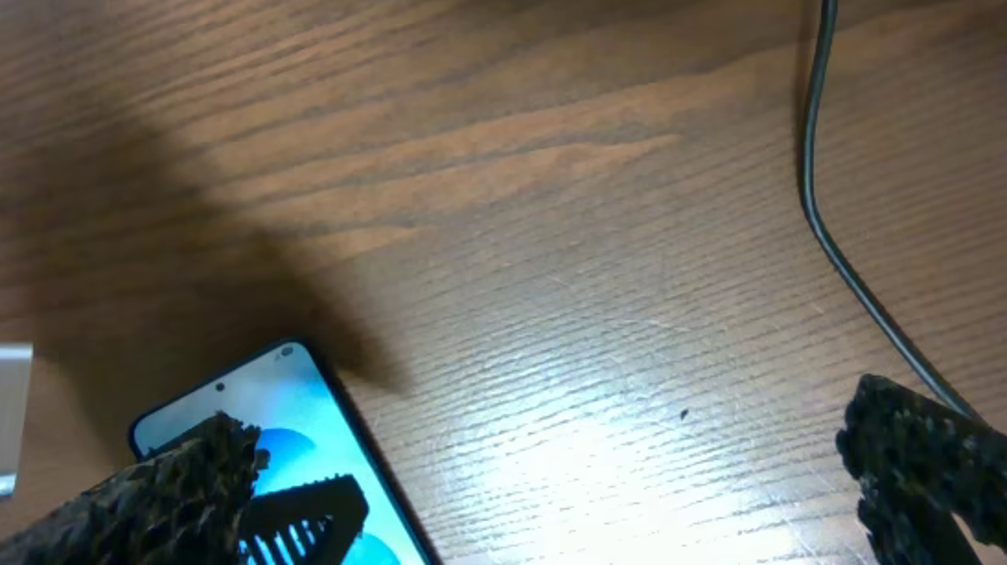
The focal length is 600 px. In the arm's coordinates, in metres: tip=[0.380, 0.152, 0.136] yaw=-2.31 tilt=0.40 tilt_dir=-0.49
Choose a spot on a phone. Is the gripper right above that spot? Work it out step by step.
Phone: pixel (275, 392)
Spot straight below the gripper: (563, 306)
Error right in the picture ~ -0.111 m
Error up in the picture ~ -0.033 m
Picture right, in the arm's axes = (cos(yaw), sin(yaw)) = (cos(-2.31), sin(-2.31)) = (-0.674, -0.739)
Picture up, in the arm's axes = (-sin(yaw), cos(yaw)) = (0.739, -0.674)
Move = error right * picture right + error up * picture up = -0.111 * (-0.674, -0.739) + (-0.033) * (0.739, -0.674) = (0.050, 0.104) m
Target = tip + move = (0.380, 0.152) + (0.050, 0.104) = (0.430, 0.256) m
Distance to move = sqrt(0.050**2 + 0.104**2) = 0.115 m
Lined up (within 0.02 m)? 0.115 >= 0.02, so no
